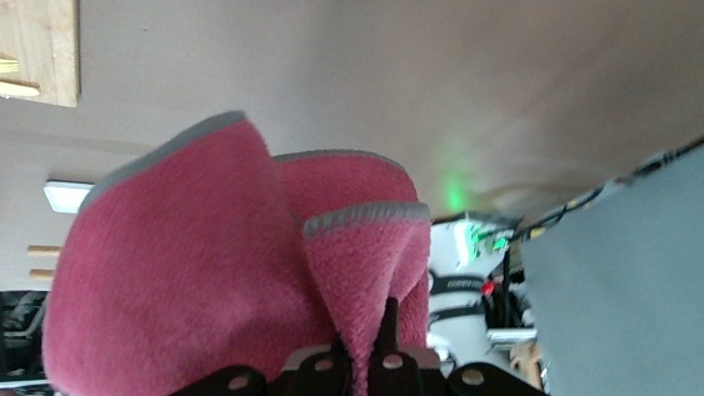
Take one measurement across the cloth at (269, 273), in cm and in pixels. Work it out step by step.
Physical span ≈ 12.1 cm
Opposite edges: (61, 256), (426, 286)
Apparent span = √((426 − 61)² + (286 − 256)²) = 366 px
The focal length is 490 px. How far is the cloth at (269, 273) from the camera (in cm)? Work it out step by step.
Distance from the camera = focal length × physical span / apparent span = 490 × 12.1 / 366 = 16.2 cm
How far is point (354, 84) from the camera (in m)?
0.562
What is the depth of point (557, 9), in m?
0.480
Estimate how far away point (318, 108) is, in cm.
59.8
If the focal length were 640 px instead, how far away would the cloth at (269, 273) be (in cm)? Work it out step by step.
Distance from the camera = focal length × physical span / apparent span = 640 × 12.1 / 366 = 21.2 cm
